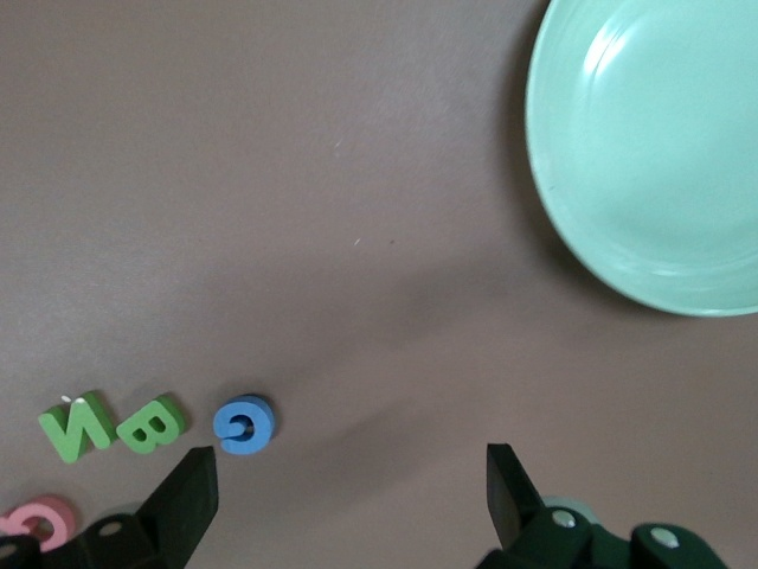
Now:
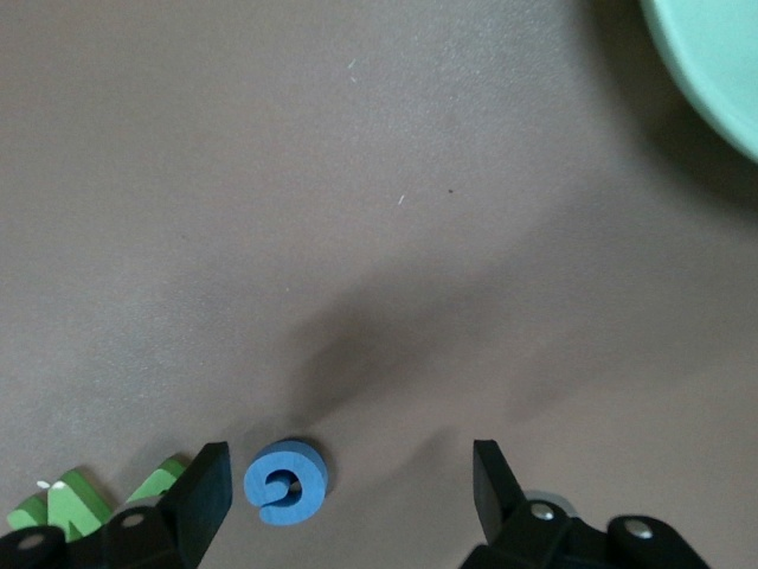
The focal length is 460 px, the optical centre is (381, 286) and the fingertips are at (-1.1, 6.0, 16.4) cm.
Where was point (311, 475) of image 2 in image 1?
[262, 421]
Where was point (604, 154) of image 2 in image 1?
[501, 234]
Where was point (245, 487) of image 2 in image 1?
[214, 423]
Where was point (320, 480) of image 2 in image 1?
[268, 426]
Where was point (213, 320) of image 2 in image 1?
[211, 302]
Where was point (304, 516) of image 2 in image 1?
[253, 450]
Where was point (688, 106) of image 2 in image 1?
[550, 223]
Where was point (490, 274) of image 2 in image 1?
[412, 303]
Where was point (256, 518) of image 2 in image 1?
[218, 447]
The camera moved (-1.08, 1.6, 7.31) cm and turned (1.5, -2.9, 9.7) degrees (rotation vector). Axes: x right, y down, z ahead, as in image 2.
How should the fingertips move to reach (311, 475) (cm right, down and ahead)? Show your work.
In image 1: (262, 421)
Lens distortion: small
Without the rotation = (262, 421) rotated by (-1.5, 2.9, -9.7) degrees = (311, 449)
Disparity in y = 449 − 475 = -26 px
Pixels from centre = 449 − 286 = 163 px
Depth = (focal length × move down − pixels from centre × move ahead) / disparity = (460 × 1.6 − 163 × 7.31) / (-26) = (736 − 1191.53) / (-26) = -455.53 / (-26) = 17.5 cm
Right of the camera = (x − centre x) × depth / focal length = (311 − 381) × 17.5 / 460 = -2.7 cm
Down from the camera = (y − centre y) × depth / focal length = (475 − 286) × 17.5 / 460 = 7.2 cm
From the fingertips = (right, down, depth) − fingertips = (-2.7, 7.2, 17.5) − (-1.1, 6.0, 16.4) = (-1.6, 1.2, 1.1) cm
Between the fingers? maybe
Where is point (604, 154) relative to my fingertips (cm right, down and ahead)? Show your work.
In image 1: (501, 234)
Lens distortion: small
Without the rotation = (501, 234) rotated by (-1.5, 2.9, -9.7) degrees = (516, 224)
Disparity in x = 516 − 604 = -88 px
Pixels from centre = 516 − 381 = 135 px
Depth = (focal length × move right − pixels from centre × move ahead) / disparity = (460 × (-1.08) − 135 × 7.31) / (-88) = (-496.8 − 986.85) / (-88) = -1483.65 / (-88) = 16.9 cm
Right of the camera = (x − centre x) × depth / focal length = (604 − 381) × 16.9 / 460 = 8.2 cm
Down from the camera = (y − centre y) × depth / focal length = (154 − 286) × 16.9 / 460 = -4.8 cm
From the fingertips = (right, down, depth) − fingertips = (8.2, -4.8, 16.9) − (-1.1, 6.0, 16.4) = (9.3, -10.8, 0.5) cm
Between the fingers? no
